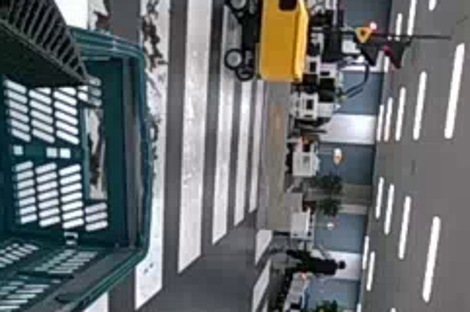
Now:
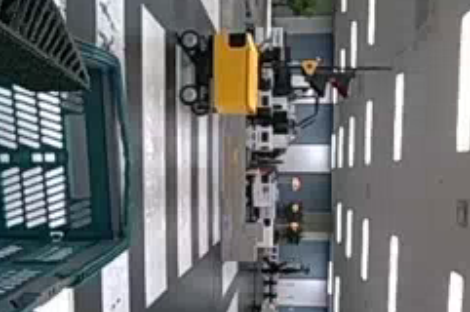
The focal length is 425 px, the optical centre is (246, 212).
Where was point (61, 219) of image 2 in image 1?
[75, 220]
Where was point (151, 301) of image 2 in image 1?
[183, 266]
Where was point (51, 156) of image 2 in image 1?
[66, 153]
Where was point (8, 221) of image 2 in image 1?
[21, 218]
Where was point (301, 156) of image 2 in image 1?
[345, 126]
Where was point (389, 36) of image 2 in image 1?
[451, 2]
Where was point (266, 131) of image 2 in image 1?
[311, 99]
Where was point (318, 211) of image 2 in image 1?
[359, 184]
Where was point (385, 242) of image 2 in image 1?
[426, 223]
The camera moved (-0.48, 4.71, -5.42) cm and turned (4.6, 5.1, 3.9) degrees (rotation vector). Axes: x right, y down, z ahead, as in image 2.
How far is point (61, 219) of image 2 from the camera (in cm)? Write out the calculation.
Match in image 1: (75, 220)
Lens distortion: small
With the camera's turn undone = (75, 220) rotated by (-4.6, -5.1, -3.9) degrees = (30, 269)
Shift in y = 269 - 219 = 50 px
Pixels from centre = 269 - 212 = 57 px
Depth = (focal length * move down - pixels from centre * move ahead) / shift = (425 * 4.71 - 57 * (-5.42)) / 50 = (2001.75 - (-308.94)) / 50 = 2310.69 / 50 = 46.2 cm
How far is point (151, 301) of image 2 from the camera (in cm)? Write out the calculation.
Match in image 1: (183, 266)
Lens distortion: small
With the camera's turn undone = (183, 266) rotated by (-4.6, -5.1, -3.9) degrees = (148, 308)
Shift in y = 308 - 301 = 7 px, too small to triangulate
Depth by eye: about 333.7 cm
